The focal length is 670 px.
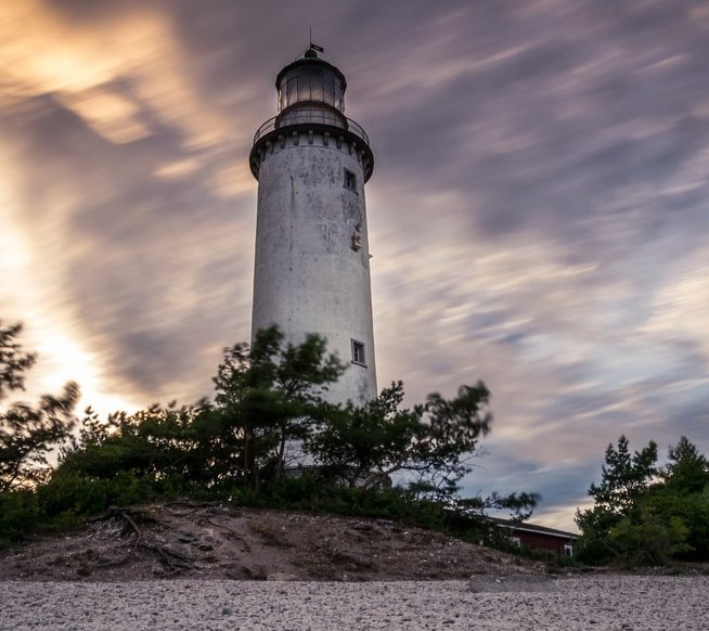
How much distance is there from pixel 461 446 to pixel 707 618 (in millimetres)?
9550

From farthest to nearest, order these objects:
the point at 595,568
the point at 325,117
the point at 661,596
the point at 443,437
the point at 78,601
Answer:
1. the point at 325,117
2. the point at 443,437
3. the point at 595,568
4. the point at 661,596
5. the point at 78,601

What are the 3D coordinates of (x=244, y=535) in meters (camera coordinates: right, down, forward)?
(-1.91, 3.83, 11.51)

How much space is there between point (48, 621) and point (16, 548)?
21.1 feet

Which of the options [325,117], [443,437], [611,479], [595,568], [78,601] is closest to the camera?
[78,601]

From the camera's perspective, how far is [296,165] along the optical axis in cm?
2248

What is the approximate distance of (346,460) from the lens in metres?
15.9

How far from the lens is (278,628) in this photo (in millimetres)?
5336

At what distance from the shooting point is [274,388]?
15.2 metres

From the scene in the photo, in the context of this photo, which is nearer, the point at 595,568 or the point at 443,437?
the point at 595,568

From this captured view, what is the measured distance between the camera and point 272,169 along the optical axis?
22.9 meters

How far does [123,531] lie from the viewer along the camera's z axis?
11.4 m

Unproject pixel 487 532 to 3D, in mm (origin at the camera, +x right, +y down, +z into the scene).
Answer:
(3146, 5149, 15497)

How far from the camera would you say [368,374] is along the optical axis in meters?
20.9

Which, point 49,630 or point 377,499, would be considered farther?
point 377,499

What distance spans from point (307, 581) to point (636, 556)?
7971 mm

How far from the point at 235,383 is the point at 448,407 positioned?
16.6 ft

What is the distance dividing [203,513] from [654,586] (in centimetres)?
773

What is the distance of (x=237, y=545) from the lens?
431 inches

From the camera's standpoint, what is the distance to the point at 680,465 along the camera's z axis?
18146 millimetres

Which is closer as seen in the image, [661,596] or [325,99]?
[661,596]

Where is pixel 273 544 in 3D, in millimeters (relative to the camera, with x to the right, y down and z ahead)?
(-1396, 3973, 11417)

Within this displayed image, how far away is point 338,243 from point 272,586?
14.4 meters
